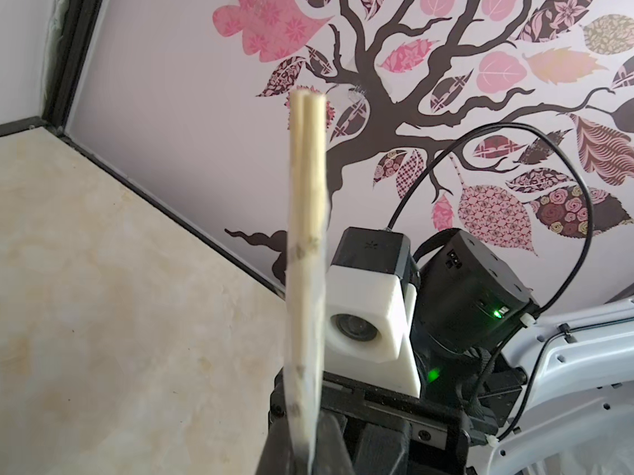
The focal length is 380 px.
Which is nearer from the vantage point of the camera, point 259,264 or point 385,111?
point 385,111

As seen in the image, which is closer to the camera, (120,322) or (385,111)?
(120,322)

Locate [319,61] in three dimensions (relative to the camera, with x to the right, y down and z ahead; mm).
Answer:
(3, -276, 621)

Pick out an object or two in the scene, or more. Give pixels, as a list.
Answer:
- long clear-whitish plastic sleeve (304, 328)

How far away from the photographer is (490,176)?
662 mm

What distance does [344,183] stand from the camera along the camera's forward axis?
70.2 centimetres

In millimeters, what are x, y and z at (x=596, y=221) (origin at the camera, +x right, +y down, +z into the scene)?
(472, -26, 664)

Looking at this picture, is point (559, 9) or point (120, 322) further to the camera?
point (559, 9)

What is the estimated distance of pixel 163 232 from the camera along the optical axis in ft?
2.09

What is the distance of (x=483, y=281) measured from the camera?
0.752ft

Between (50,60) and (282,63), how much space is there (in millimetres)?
407

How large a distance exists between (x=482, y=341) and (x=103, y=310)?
441mm

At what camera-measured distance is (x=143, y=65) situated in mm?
660

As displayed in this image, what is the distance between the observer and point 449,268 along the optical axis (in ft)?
0.80

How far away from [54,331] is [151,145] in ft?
1.34

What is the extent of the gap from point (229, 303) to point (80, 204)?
27.3cm

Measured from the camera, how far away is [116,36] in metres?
0.65

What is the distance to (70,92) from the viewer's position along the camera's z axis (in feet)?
2.18
